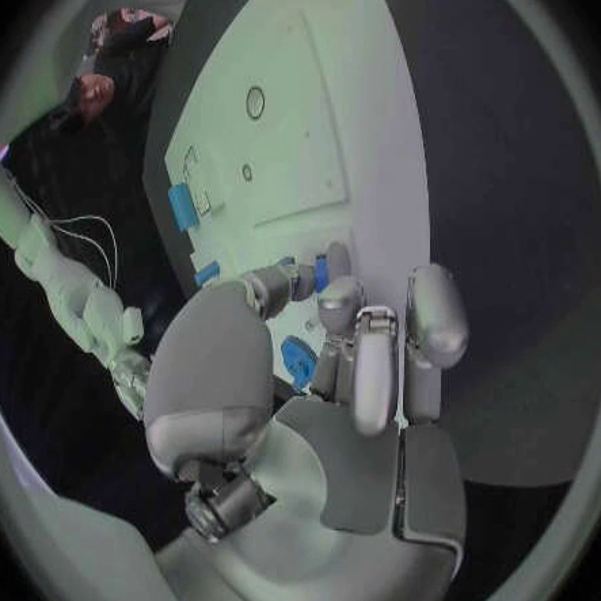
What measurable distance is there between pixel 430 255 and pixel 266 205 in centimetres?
13.1

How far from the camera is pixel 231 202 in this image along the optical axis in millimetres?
181

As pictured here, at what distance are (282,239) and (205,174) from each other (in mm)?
116

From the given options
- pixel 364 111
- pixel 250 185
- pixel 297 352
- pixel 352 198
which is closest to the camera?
pixel 364 111

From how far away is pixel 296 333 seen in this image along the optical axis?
8.52 inches

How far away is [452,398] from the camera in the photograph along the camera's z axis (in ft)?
0.422

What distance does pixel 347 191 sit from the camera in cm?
10.9

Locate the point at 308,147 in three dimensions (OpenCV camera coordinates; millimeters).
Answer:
(5, -81, 104)

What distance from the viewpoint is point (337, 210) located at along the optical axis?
0.393 feet

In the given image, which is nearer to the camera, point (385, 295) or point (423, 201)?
point (423, 201)

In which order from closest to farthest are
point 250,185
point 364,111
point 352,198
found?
point 364,111 < point 352,198 < point 250,185

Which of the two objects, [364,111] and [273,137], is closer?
[364,111]

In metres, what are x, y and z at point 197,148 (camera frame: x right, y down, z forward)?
(-0.116, -0.135, 0.157)

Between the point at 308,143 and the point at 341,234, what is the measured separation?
0.181ft

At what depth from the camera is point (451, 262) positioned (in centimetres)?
9.0

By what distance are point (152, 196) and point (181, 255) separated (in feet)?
0.680

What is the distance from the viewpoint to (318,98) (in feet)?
0.280

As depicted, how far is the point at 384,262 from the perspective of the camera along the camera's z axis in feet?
0.384

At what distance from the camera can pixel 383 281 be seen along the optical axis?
124 mm

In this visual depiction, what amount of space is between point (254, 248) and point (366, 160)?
0.137 meters

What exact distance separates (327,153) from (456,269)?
0.331 feet

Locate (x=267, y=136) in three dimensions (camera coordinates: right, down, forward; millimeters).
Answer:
(-25, -101, 117)

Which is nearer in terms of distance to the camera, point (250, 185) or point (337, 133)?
point (337, 133)
